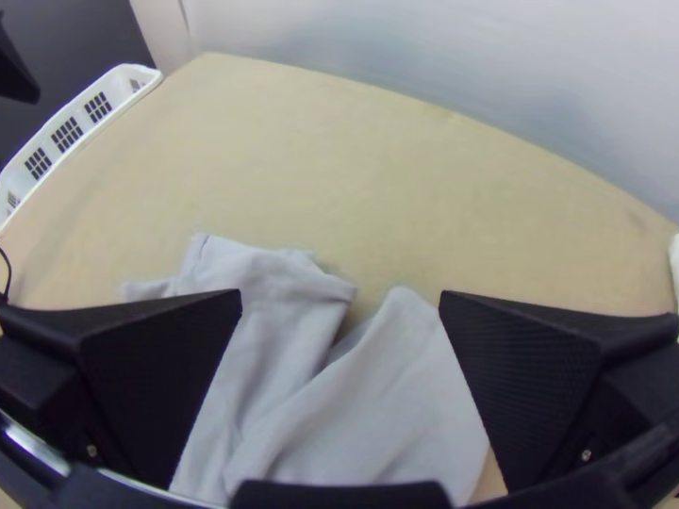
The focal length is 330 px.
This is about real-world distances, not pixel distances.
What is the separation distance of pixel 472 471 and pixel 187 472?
0.225 meters

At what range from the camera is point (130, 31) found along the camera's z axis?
1.025m

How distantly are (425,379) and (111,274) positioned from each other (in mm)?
353

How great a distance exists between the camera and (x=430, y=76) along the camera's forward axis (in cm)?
49.4

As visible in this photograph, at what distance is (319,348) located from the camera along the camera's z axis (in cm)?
22.5

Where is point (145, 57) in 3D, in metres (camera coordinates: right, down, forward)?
(-0.984, -0.945, 1.179)

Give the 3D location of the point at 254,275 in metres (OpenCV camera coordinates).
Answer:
(-0.061, 0.016, 0.229)

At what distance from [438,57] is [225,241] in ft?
1.508

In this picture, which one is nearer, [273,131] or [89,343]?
[89,343]

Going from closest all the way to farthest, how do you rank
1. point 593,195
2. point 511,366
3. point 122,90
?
point 511,366 < point 593,195 < point 122,90

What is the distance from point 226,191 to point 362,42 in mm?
404

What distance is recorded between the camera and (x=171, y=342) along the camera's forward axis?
0.068 m

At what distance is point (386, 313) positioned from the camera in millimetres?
262

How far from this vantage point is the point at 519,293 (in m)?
0.256

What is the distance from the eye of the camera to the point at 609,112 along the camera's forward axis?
31.8 centimetres

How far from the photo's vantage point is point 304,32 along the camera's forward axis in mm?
576

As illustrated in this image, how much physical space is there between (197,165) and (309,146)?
0.156 metres

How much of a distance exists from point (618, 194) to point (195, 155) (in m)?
0.570

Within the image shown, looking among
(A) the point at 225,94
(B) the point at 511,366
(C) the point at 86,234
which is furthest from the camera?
(A) the point at 225,94

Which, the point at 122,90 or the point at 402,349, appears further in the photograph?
the point at 122,90

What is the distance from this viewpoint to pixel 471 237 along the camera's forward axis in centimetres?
29.1

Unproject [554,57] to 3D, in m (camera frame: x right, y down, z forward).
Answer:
(0.311, -0.272, 0.323)
